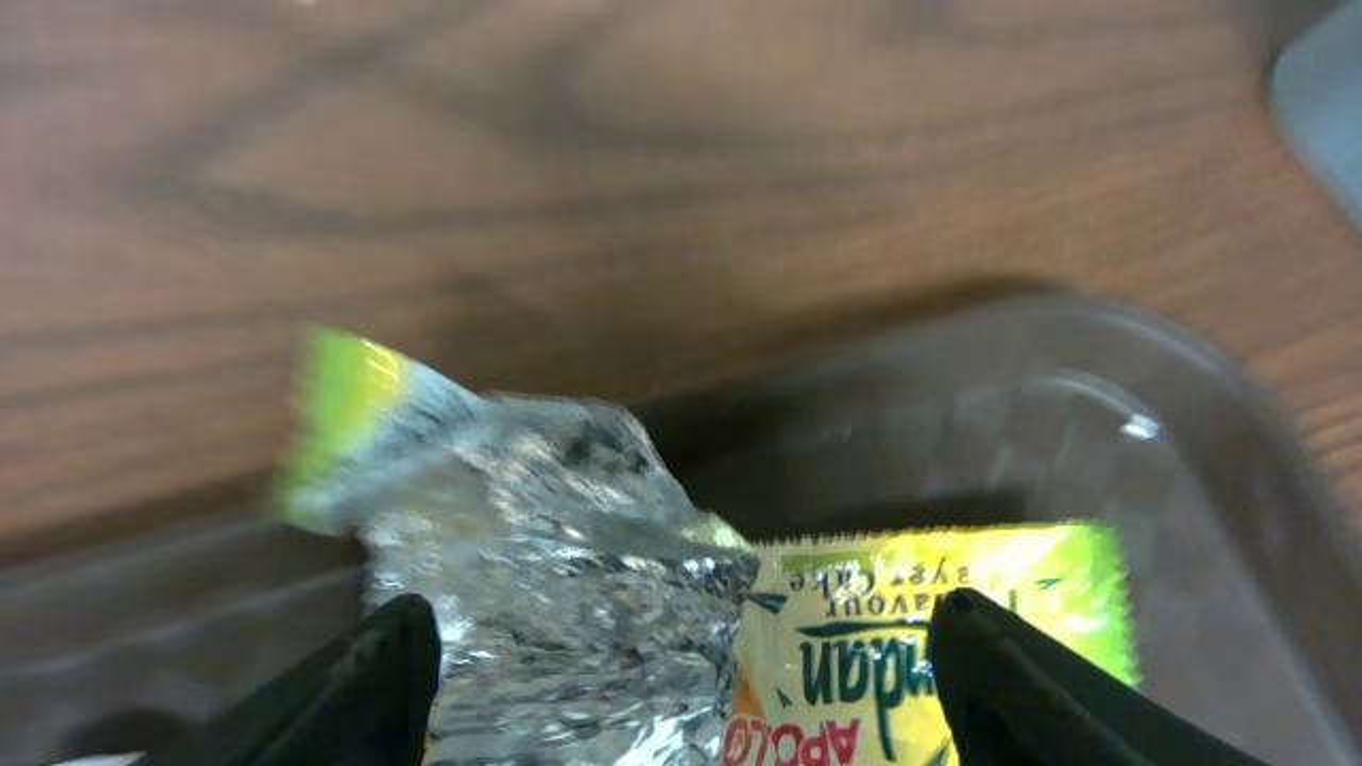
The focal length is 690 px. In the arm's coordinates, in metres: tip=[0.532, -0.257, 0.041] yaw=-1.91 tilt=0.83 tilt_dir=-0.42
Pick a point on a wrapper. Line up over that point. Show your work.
Wrapper: pixel (507, 496)
Spot straight below the gripper: (667, 632)
Gap right in the picture ≈ -0.029 m
Gap up in the picture ≈ 0.022 m
Picture right, in the arm's axes = (cos(yaw), sin(yaw)) = (cos(-1.91), sin(-1.91)) = (-0.333, -0.943)
Picture up, in the arm's axes = (-sin(yaw), cos(yaw)) = (0.943, -0.333)
Move = gap right · picture right + gap up · picture up = -0.029 · (-0.333, -0.943) + 0.022 · (0.943, -0.333) = (0.030, 0.020) m
New position = tip + move = (0.532, -0.257) + (0.030, 0.020) = (0.562, -0.237) m
Length of the move = √(0.030² + 0.020²) = 0.036 m
Already lined up (within 0.02 m)? 0.036 ≥ 0.02, so no
